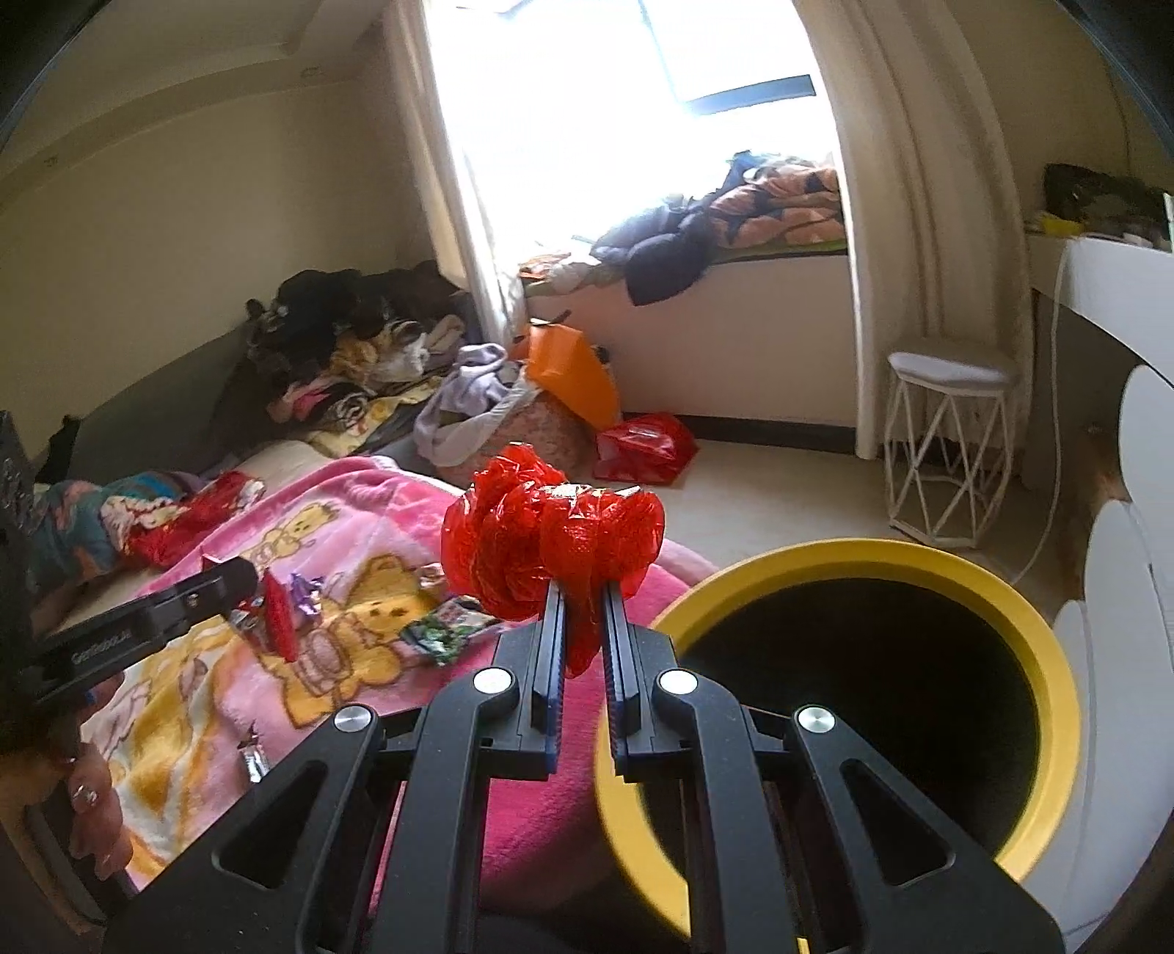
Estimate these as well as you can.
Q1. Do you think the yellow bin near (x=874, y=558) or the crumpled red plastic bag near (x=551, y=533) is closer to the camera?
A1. crumpled red plastic bag

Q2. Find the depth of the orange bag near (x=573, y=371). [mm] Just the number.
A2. 1555

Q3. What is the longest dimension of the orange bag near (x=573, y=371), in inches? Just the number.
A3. 16.8

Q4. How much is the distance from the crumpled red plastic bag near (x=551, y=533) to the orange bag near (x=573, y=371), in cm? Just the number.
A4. 148.5

